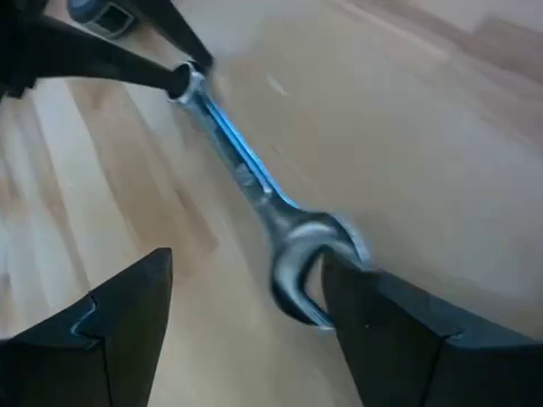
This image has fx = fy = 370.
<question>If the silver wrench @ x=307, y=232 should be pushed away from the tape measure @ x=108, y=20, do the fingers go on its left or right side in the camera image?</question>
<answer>left</answer>
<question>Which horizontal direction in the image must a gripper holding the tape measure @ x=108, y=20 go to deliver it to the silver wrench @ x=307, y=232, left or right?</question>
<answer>right</answer>
